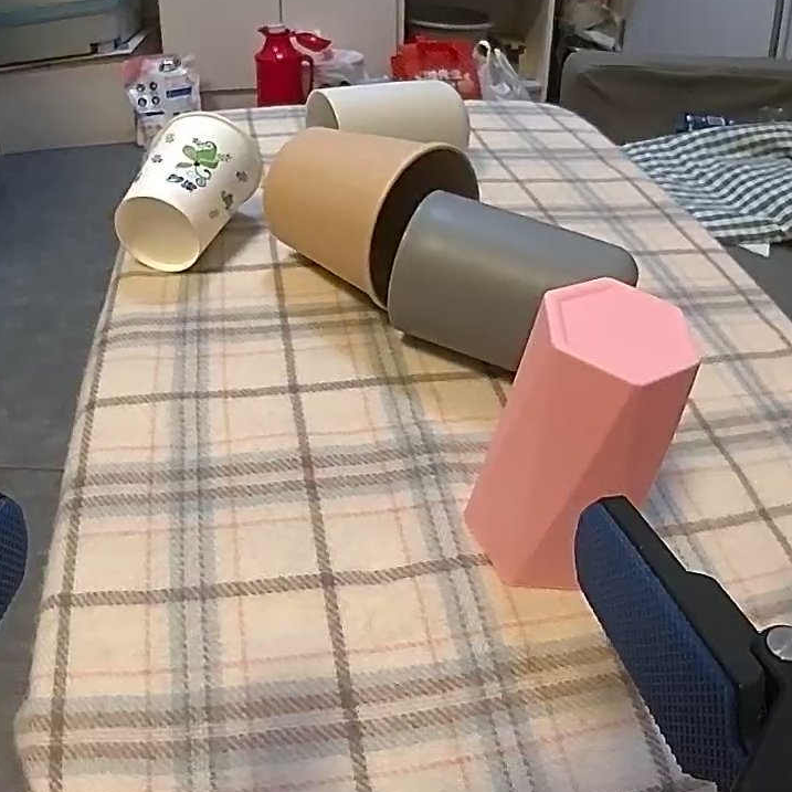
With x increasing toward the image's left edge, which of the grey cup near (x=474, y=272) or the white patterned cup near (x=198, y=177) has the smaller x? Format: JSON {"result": "the grey cup"}
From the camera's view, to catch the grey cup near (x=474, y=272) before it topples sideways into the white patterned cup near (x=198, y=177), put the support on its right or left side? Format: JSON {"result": "left"}
